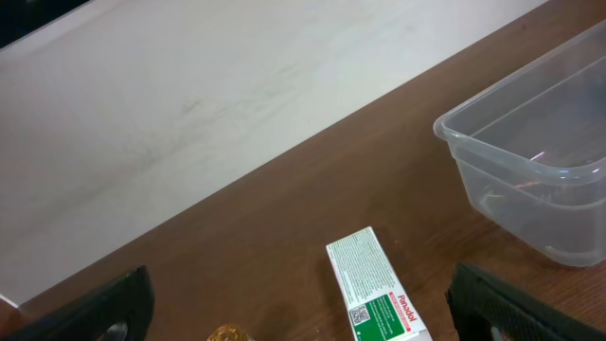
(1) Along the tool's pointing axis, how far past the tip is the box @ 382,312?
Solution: 91 mm.
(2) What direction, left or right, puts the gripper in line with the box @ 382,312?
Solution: Right.
